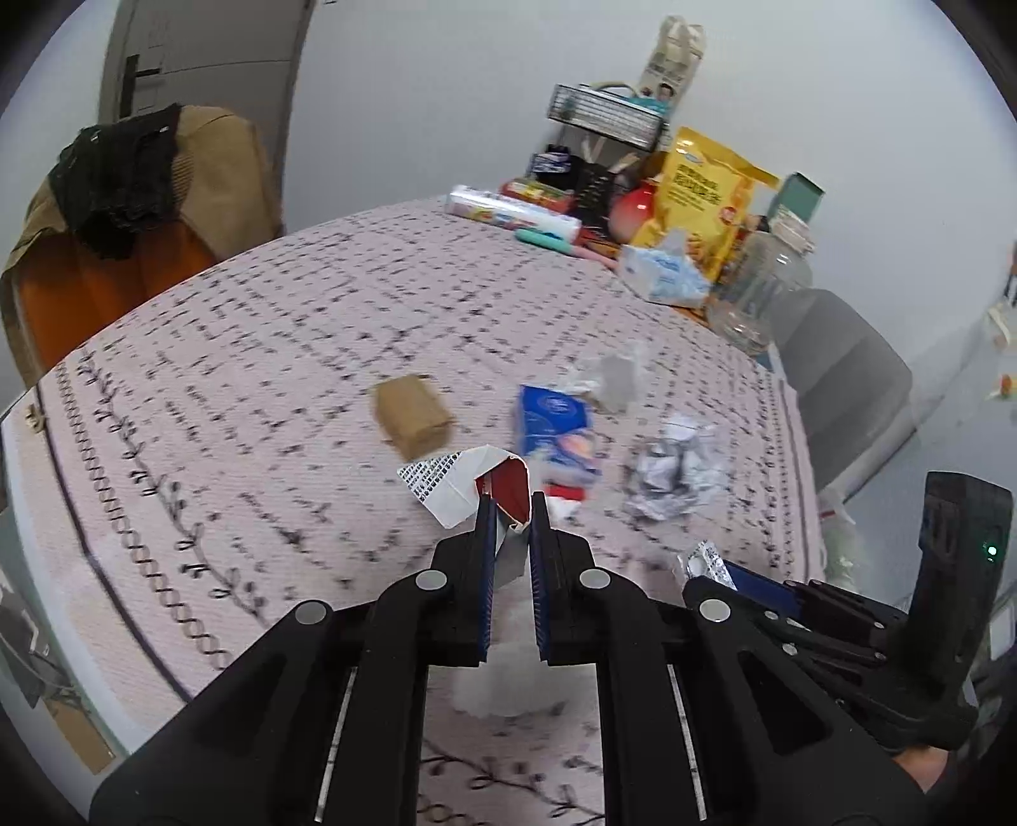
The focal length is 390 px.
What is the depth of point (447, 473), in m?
0.137
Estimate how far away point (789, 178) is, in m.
0.607
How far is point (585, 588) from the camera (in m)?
0.075
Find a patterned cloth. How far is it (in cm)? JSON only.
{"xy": [220, 460], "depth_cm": 18.6}
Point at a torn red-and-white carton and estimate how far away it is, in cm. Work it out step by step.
Position in the image: (450, 477)
Endpoints: (464, 450), (465, 518)
Apparent span = √((465 - 464)² + (518 - 450)²) = 68 px
Real span ≈ 2.4 cm
Distance = focal length · real span / apparent span = 390 · 2.4 / 68 = 13.8 cm
